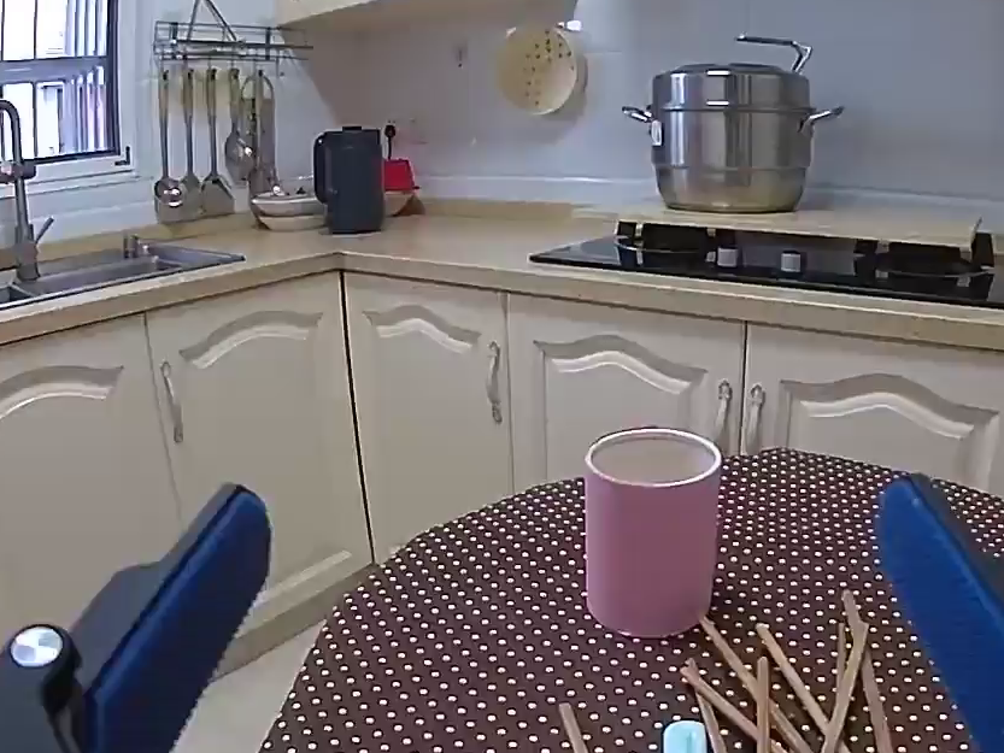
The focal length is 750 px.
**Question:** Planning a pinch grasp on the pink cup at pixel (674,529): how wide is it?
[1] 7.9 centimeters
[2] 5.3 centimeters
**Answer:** 1

